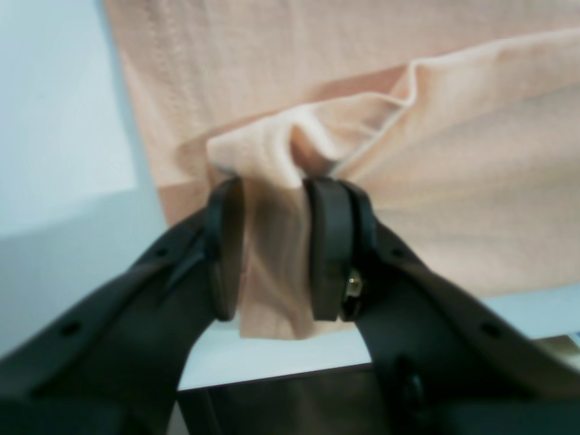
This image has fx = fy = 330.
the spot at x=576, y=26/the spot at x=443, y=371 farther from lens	the spot at x=576, y=26
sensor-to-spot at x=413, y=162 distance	108mm
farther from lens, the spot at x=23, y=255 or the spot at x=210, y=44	the spot at x=23, y=255
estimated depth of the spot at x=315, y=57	107mm
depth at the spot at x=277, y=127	101mm
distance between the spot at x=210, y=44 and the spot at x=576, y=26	117mm
